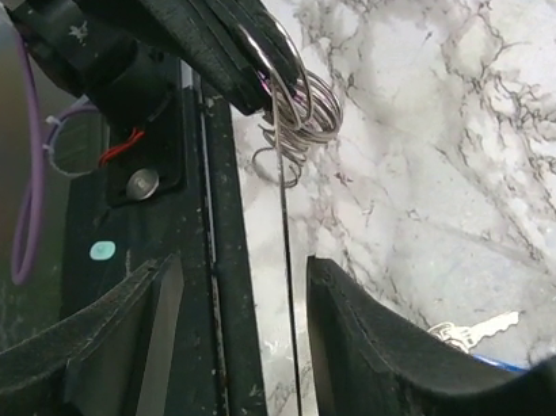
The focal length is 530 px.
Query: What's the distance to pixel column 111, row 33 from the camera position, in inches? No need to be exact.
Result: The camera is 15 in from pixel column 111, row 33.
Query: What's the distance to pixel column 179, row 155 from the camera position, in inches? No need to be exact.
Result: The camera is 17 in from pixel column 179, row 155.
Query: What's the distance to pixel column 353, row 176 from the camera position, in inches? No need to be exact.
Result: The camera is 15 in from pixel column 353, row 176.
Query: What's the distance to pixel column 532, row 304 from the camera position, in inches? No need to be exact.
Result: The camera is 12 in from pixel column 532, row 304.
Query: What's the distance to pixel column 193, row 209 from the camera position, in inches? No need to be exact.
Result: The camera is 16 in from pixel column 193, row 209.
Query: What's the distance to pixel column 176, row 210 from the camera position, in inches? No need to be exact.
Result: The camera is 16 in from pixel column 176, row 210.
